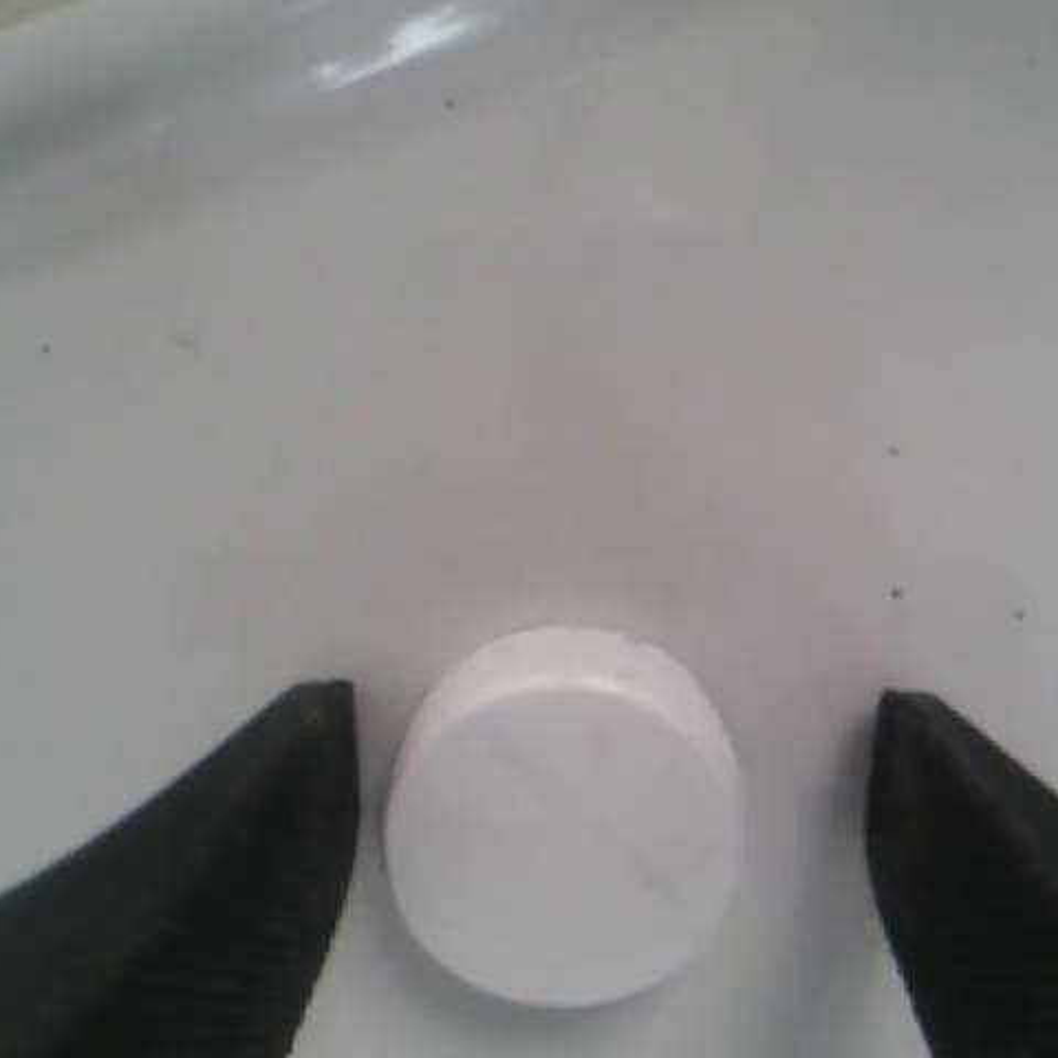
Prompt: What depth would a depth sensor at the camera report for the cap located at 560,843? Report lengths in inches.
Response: 4.3

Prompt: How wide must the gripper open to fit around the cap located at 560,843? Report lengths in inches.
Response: 1.4

